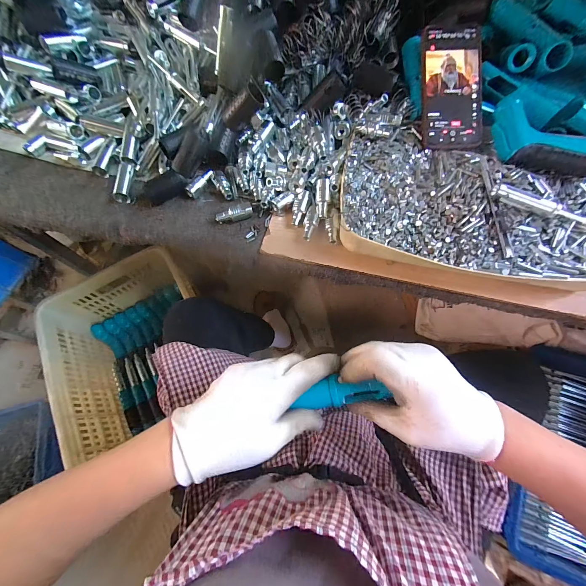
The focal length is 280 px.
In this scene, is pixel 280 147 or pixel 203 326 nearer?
pixel 280 147

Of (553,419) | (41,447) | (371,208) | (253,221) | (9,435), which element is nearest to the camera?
(371,208)

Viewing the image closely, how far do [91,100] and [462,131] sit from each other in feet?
1.980

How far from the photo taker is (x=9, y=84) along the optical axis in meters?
0.486

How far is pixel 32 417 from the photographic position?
788 mm

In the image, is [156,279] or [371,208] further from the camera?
[156,279]

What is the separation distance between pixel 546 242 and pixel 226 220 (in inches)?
16.37

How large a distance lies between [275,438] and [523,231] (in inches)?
14.54

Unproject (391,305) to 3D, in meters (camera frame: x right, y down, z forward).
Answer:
(0.348, 0.044, 0.976)

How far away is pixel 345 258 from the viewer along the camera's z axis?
1.228ft

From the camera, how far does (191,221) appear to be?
0.423 metres

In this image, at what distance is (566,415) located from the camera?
512 millimetres

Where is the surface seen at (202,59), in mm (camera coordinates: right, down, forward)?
(-148, -383, 451)

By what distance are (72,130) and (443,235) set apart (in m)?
0.611

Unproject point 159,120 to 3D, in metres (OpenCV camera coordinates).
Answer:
(-0.210, -0.272, 0.433)

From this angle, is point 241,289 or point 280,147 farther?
point 241,289

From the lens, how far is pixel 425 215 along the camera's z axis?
0.341 m

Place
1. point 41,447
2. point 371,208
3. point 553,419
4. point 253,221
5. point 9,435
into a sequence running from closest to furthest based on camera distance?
point 371,208 → point 253,221 → point 553,419 → point 41,447 → point 9,435

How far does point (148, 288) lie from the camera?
2.809 feet

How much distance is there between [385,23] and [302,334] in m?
0.771

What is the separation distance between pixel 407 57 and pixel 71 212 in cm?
57.0

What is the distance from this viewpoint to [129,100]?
0.485m

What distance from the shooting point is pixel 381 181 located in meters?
0.359
